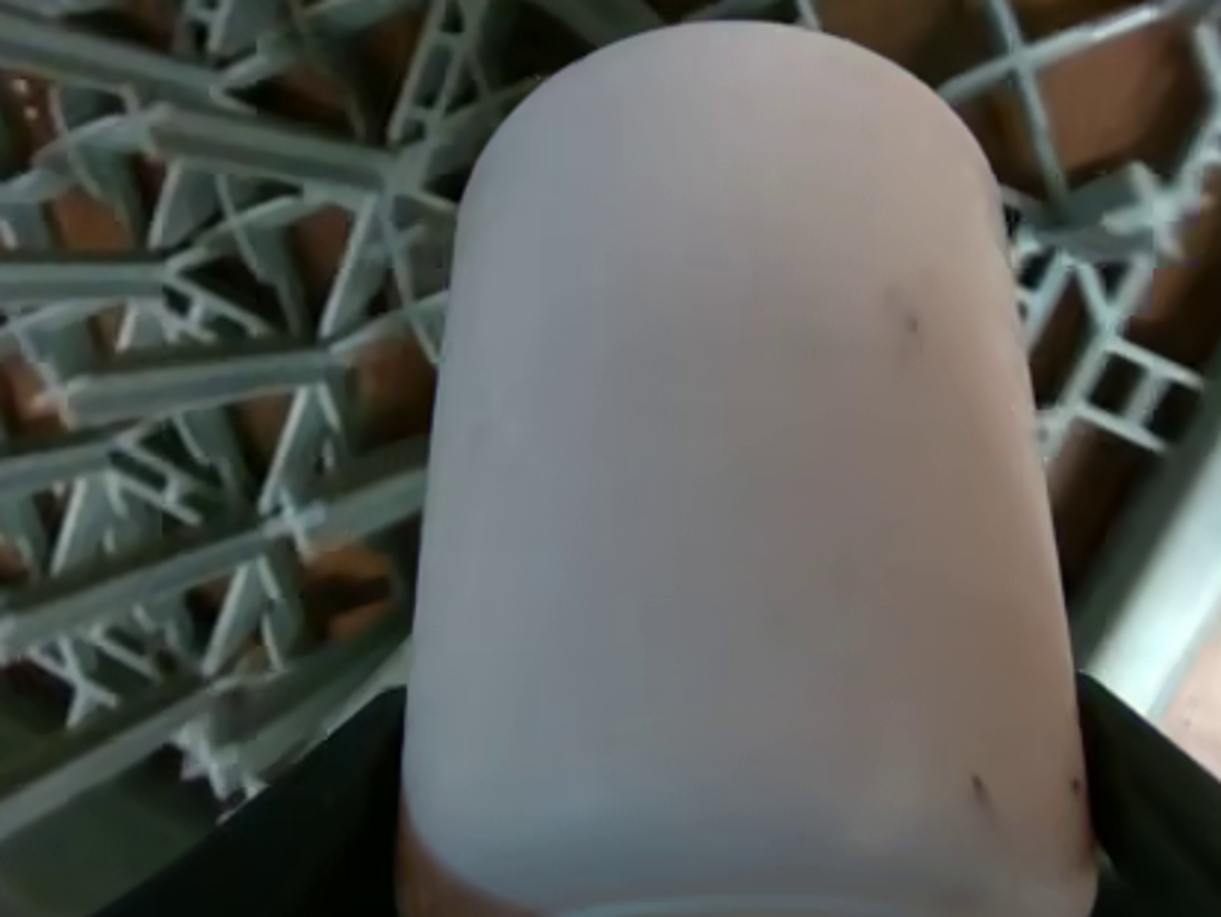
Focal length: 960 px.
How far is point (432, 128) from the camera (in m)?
0.232
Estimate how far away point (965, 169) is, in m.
0.103
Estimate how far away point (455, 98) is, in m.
0.230
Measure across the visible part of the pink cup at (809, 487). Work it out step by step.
Actual size ≈ 5.8 cm
Edges: (429, 487), (1045, 487)
Apparent size = 1045 − 429 = 616 px
